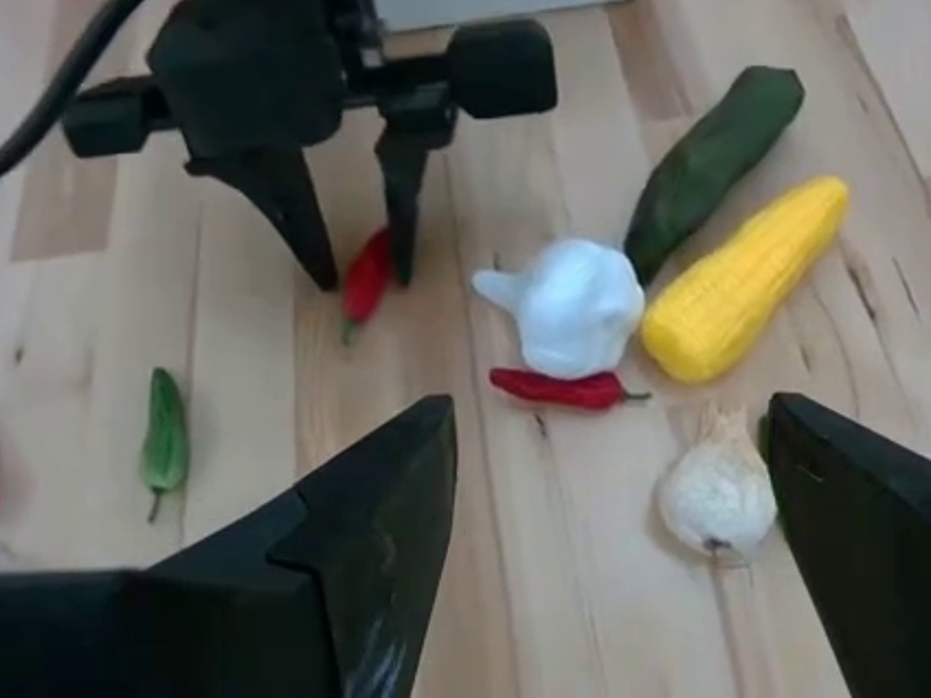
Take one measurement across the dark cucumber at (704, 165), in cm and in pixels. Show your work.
True size ≈ 3.3 cm
Edge pixels: (677, 141), (729, 188)
Size in the image = √((729 - 677)² + (188 - 141)²) = 70 px
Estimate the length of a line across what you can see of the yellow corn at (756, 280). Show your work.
True size ≈ 3.5 cm
Edge pixels: (723, 241), (779, 306)
Size in the image = √((779 - 723)² + (306 - 241)²) = 86 px
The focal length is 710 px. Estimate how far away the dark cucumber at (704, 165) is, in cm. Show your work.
Distance from the camera = focal length × true size / size in the image = 710 × 3.3 / 70 = 33.5 cm
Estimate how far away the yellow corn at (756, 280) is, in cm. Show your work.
Distance from the camera = focal length × true size / size in the image = 710 × 3.5 / 86 = 28.9 cm
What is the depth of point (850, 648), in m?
0.083
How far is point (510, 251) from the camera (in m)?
0.332
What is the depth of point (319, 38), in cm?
20.4
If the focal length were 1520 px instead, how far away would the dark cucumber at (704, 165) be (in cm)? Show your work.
Distance from the camera = focal length × true size / size in the image = 1520 × 3.3 / 70 = 71.7 cm
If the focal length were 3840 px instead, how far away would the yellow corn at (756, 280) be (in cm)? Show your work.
Distance from the camera = focal length × true size / size in the image = 3840 × 3.5 / 86 = 156.3 cm
